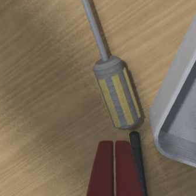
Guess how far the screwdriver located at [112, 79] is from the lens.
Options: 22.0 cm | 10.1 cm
22.0 cm
